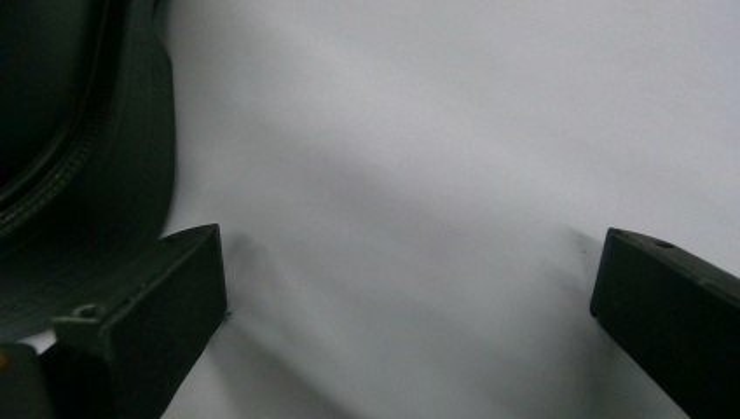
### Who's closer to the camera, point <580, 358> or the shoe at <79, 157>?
shoe at <79, 157>

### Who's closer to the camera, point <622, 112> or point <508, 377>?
point <508, 377>

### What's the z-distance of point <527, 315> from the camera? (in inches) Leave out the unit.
4.6

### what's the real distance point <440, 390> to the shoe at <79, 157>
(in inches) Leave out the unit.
4.5

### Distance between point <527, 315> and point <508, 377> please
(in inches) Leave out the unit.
0.8

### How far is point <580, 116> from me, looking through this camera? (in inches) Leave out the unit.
5.3

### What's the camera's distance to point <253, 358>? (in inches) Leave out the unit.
4.6

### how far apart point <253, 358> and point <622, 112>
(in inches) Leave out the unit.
6.0

